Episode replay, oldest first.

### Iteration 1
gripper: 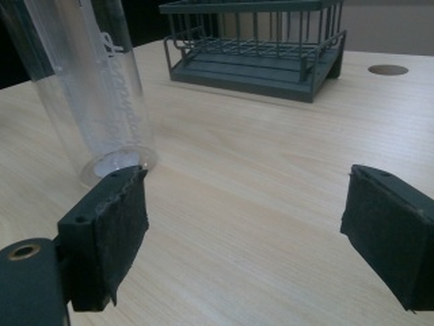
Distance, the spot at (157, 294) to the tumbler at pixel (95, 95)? about 13.4 cm
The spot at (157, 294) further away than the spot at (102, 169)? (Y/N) N
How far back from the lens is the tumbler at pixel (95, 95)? about 20.1 cm

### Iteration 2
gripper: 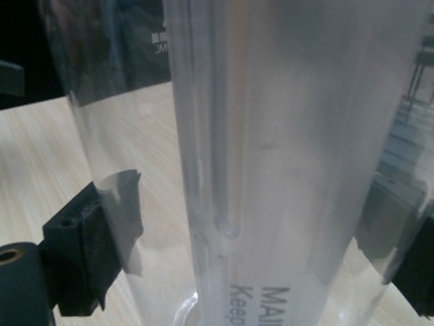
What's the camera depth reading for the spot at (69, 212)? about 6.9 cm
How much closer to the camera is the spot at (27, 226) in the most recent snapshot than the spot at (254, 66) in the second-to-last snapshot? 19.5 cm
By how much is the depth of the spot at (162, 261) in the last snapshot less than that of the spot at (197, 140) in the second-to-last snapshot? 22.6 cm
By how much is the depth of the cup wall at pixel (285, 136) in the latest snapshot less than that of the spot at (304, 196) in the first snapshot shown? 16.3 cm
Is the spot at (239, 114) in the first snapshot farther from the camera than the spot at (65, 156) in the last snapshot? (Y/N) Y
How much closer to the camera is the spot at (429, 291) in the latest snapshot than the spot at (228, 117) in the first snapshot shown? 26.2 cm
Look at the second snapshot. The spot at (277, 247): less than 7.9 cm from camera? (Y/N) Y
